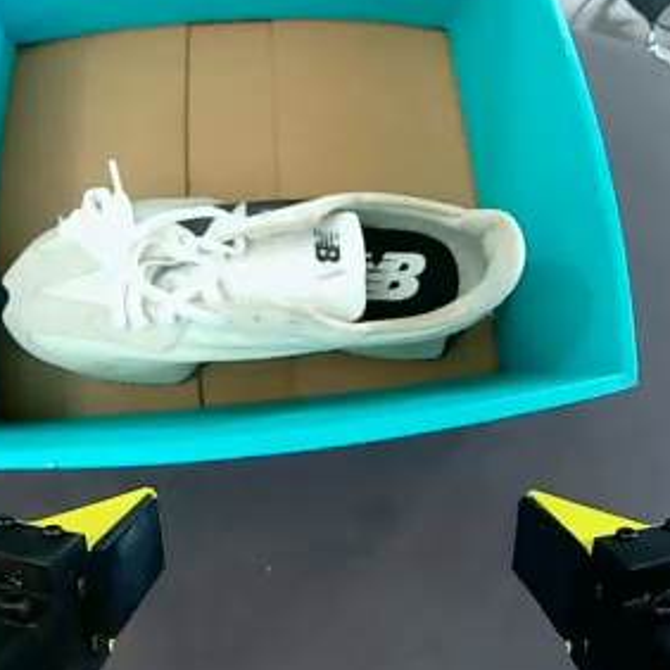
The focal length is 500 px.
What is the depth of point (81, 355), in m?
0.24
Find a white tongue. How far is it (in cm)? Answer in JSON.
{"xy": [305, 267], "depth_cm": 22.7}
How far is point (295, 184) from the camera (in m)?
0.33
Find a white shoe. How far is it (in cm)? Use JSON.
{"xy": [136, 293], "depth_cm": 22.3}
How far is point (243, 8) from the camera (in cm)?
31.7
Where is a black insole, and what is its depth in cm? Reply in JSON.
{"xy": [412, 269], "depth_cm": 27.6}
